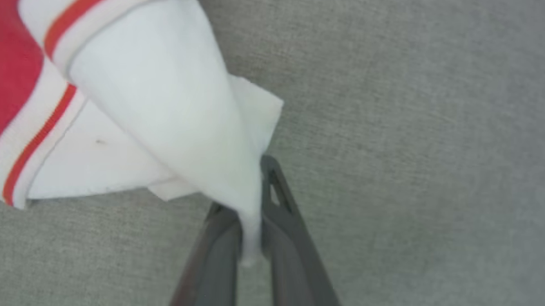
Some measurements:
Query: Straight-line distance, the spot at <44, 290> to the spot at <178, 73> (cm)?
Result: 12.5 centimetres
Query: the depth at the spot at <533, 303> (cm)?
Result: 17.7 centimetres
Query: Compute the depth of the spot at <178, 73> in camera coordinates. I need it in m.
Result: 0.079 metres
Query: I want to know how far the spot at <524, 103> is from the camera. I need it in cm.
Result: 15.7 centimetres
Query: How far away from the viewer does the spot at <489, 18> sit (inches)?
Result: 5.9 inches
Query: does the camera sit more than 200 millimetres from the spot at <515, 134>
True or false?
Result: false
